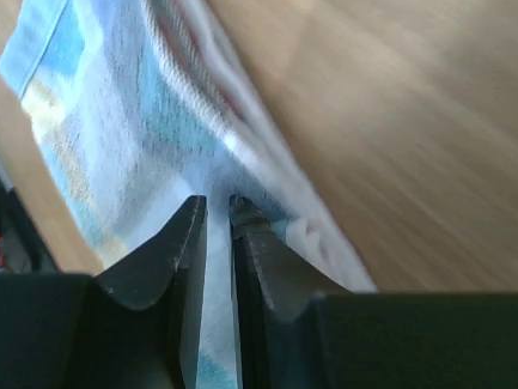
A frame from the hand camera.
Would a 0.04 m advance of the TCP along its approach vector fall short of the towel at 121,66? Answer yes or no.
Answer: yes
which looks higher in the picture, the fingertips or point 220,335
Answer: the fingertips
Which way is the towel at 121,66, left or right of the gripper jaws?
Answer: left
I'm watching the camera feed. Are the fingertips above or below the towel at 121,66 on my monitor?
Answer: below
